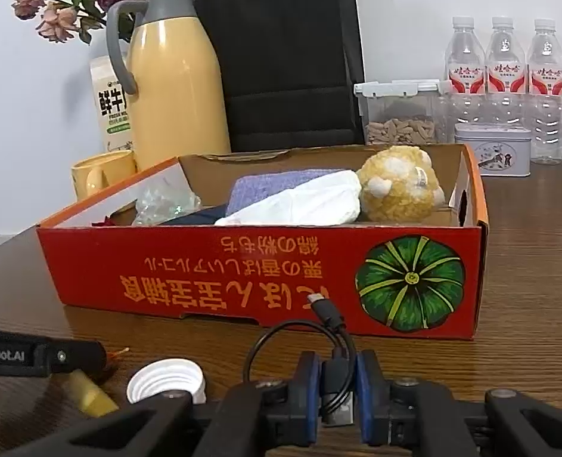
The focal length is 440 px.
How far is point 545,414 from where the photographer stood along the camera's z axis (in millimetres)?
69

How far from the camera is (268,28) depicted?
60.8 cm

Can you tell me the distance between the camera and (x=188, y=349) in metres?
0.264

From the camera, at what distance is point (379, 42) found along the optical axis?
65.6 centimetres

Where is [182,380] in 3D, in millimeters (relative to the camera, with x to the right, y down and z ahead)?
(-51, 75, 209)

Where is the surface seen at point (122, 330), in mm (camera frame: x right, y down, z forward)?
(-114, 70, 295)

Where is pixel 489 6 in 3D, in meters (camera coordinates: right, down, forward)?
(0.309, -0.351, 0.568)

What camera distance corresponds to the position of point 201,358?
0.253 metres

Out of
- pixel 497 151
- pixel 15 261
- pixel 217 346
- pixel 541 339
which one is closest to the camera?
pixel 541 339

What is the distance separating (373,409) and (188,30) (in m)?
0.569

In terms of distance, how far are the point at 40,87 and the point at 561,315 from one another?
1135 mm

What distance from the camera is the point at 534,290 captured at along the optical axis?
0.875 feet

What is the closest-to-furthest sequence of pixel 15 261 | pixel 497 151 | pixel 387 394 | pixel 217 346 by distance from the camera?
pixel 387 394, pixel 217 346, pixel 15 261, pixel 497 151

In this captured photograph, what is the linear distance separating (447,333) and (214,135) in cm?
44.7

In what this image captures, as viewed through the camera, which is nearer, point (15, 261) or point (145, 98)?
point (15, 261)

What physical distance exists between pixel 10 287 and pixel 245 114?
1.389 feet

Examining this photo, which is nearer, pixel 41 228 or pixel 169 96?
pixel 41 228

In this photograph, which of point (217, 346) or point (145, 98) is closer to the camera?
point (217, 346)

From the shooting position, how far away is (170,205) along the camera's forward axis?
407 mm

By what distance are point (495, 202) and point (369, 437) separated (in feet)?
1.377

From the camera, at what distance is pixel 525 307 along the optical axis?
249 mm

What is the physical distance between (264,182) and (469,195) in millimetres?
161

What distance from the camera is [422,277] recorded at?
0.222 metres
